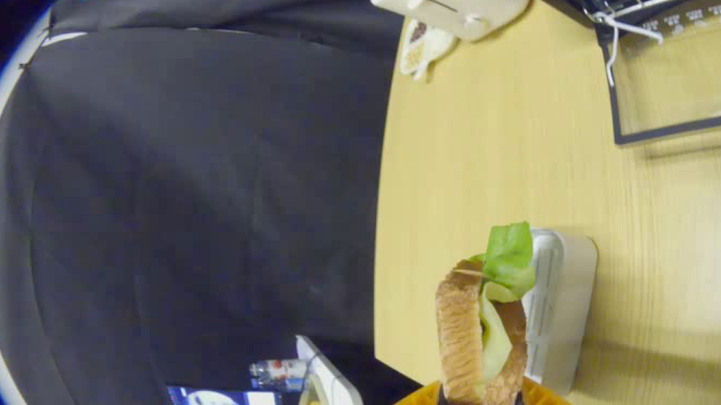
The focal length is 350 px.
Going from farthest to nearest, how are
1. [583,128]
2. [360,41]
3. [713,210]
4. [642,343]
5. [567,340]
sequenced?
[360,41] > [583,128] > [567,340] > [642,343] > [713,210]

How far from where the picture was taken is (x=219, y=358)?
103.3 centimetres

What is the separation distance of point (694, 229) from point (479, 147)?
24.6cm

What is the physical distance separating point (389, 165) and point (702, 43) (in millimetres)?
490

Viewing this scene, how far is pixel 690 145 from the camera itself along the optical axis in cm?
14.7

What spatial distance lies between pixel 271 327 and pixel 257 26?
103.5 cm

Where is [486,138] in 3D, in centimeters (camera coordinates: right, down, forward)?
(12.9, -8.2, 35.2)

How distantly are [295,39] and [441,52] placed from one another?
561 mm

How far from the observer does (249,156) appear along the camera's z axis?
97.0cm

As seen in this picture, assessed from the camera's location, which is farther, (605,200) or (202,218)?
(202,218)

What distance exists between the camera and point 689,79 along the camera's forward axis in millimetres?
143

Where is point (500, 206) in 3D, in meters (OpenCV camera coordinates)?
(0.129, 0.003, 0.306)

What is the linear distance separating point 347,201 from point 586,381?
907mm

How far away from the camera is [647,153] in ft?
0.582

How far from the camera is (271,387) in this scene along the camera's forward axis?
966 mm

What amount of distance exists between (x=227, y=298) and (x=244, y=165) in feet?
1.564

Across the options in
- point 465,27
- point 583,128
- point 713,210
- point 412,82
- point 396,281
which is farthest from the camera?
point 412,82

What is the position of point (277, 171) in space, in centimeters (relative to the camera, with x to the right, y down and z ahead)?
(-24.8, -10.5, 99.7)

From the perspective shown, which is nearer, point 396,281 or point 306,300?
point 396,281

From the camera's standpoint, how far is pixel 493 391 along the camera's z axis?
0.319 ft

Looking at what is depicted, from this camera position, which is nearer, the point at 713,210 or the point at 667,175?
the point at 713,210

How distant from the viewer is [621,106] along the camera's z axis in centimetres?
19.5

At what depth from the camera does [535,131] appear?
0.285 metres
